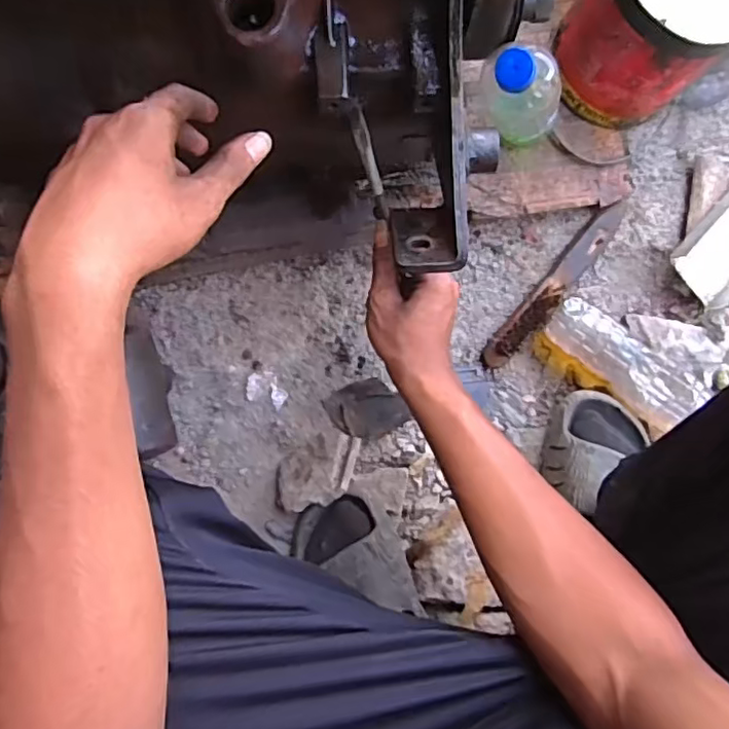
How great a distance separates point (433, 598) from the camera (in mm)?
654

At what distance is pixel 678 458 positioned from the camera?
0.426 meters

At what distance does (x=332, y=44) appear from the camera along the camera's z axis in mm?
420

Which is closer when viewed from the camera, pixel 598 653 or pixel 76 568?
pixel 76 568

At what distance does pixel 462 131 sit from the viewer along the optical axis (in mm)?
400

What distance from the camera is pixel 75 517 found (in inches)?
10.80

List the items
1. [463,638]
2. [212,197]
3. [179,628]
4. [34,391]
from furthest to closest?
[463,638] → [179,628] → [212,197] → [34,391]

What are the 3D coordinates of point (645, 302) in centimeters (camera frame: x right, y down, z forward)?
(32.5, -7.3, 69.0)

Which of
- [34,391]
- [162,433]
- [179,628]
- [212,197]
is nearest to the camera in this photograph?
[34,391]

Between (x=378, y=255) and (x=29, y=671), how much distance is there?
13.52 inches

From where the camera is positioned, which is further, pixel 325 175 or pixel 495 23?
pixel 325 175

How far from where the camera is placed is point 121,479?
290mm

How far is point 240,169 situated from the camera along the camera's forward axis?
33.4 cm

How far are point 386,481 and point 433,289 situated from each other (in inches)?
11.04

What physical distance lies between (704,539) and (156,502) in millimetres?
333

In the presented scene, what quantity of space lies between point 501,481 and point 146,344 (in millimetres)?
361

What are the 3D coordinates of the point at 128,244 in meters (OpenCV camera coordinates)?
(-0.105, -0.055, 0.278)

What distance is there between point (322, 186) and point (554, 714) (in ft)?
1.679

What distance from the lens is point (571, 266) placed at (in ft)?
2.201

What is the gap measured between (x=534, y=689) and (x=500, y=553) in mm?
83

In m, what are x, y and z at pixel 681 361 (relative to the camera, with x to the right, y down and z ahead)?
(0.344, -0.005, 0.649)

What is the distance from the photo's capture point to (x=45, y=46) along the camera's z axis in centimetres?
43.0

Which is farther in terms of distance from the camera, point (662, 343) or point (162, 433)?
point (662, 343)
